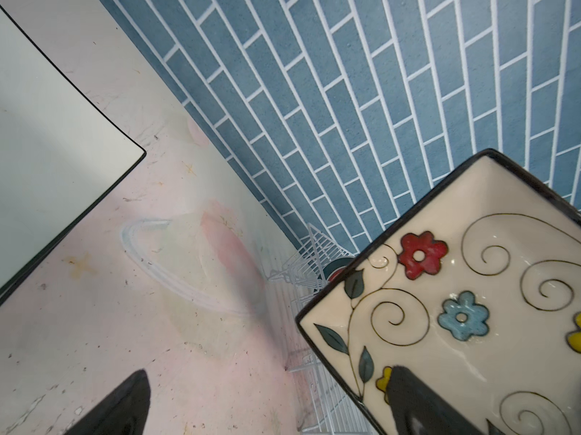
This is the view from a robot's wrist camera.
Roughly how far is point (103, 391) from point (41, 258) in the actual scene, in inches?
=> Approximately 4.1 inches.
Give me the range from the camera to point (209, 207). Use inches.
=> It's about 15.2 inches away.
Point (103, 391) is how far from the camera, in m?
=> It's roughly 0.167 metres from the lens.
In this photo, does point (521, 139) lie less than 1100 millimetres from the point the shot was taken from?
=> yes
